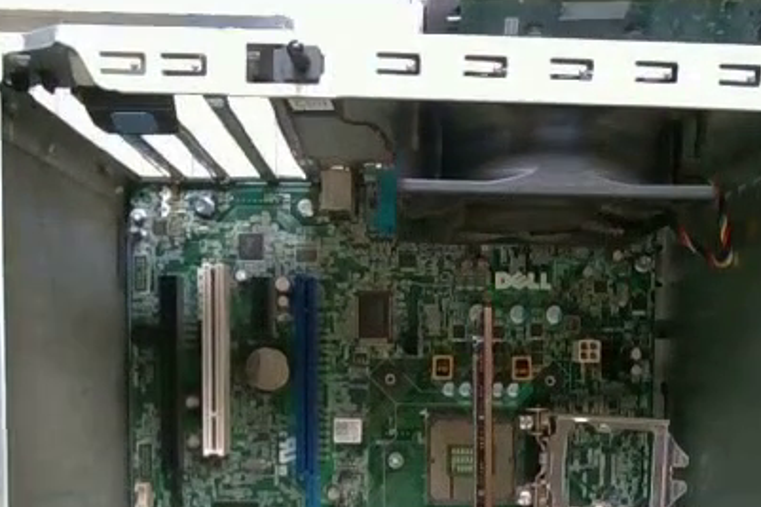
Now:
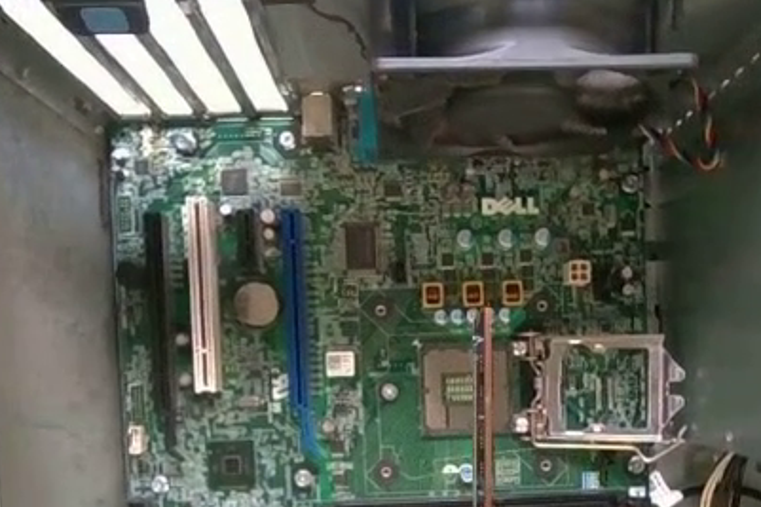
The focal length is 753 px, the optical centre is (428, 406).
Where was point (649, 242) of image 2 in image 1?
[659, 320]
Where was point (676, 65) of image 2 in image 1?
[696, 197]
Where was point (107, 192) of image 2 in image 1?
[124, 251]
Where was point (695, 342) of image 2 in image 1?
[700, 427]
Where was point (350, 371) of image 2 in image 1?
[357, 438]
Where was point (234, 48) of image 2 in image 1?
[258, 131]
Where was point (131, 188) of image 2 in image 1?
[148, 248]
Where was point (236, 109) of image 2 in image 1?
[255, 175]
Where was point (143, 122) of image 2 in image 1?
[162, 183]
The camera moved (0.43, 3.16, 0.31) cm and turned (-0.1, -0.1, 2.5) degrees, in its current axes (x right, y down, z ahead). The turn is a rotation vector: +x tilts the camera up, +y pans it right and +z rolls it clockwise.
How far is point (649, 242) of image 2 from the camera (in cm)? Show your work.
Same point in image 1: (659, 320)
Lens distortion: small
Corrected for the turn = (659, 320) rotated by (0.1, 0.1, -2.5) degrees = (656, 309)
Shift in y = 309 - 242 = 67 px
Pixels from centre = 309 - 406 = -97 px
Depth = (focal length * move down - pixels from centre * move ahead) / shift = (753 * 3.16 - (-97) * 0.31) / 67 = (2379.48 - (-30.07)) / 67 = 2409.55 / 67 = 36.0 cm
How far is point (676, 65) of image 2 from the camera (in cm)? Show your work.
Same point in image 1: (696, 197)
Lens distortion: small
Corrected for the turn = (696, 197) rotated by (0.1, 0.1, -2.5) degrees = (688, 184)
Shift in y = 184 - 65 = 119 px
Pixels from centre = 184 - 406 = -222 px
Depth = (focal length * move down - pixels from centre * move ahead) / shift = (753 * 3.16 - (-222) * 0.31) / 119 = (2379.48 - (-68.82)) / 119 = 2448.3 / 119 = 20.6 cm
